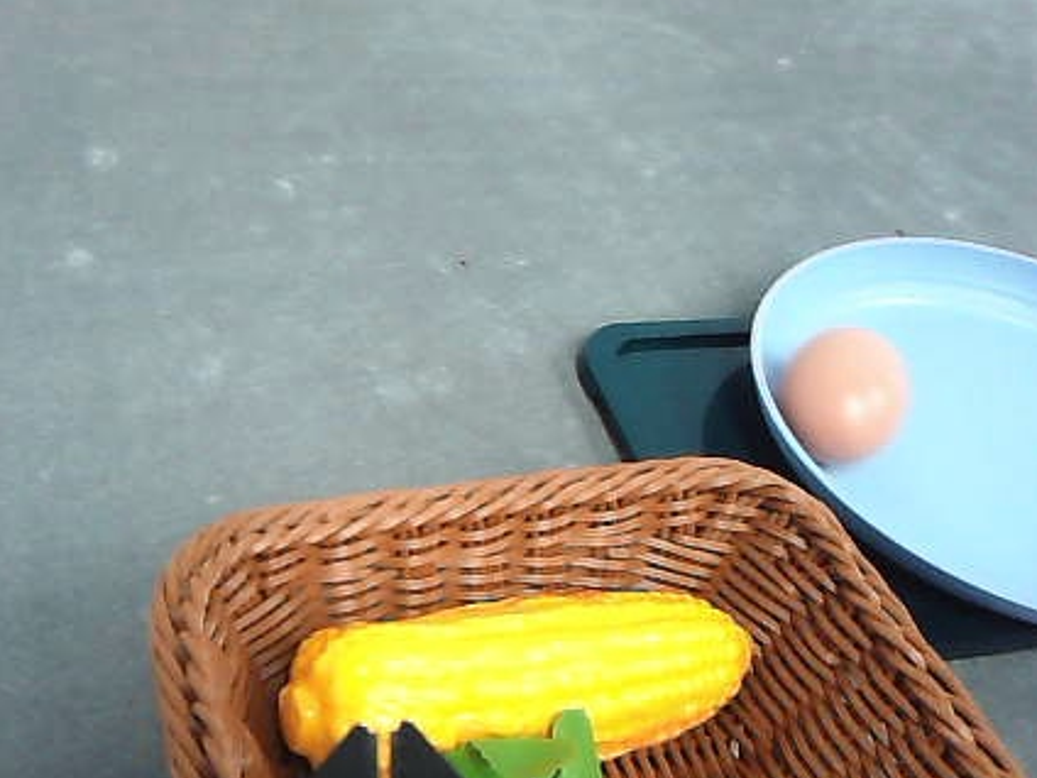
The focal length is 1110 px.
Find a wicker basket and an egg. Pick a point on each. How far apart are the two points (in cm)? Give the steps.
Wicker basket: at (852, 730), depth: about 30.3 cm
Egg: at (847, 380), depth: about 41.2 cm
Difference across the image: about 11.4 cm
Depth difference = 41.2 - 30.3 = 10.9 cm
Distance = sqrt(difference across the image^2 + depth difference^2) = sqrt(11.4^2 + 10.9^2) = 15.8 cm
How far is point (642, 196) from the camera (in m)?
0.547
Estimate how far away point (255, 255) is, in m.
0.473
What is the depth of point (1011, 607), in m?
0.367
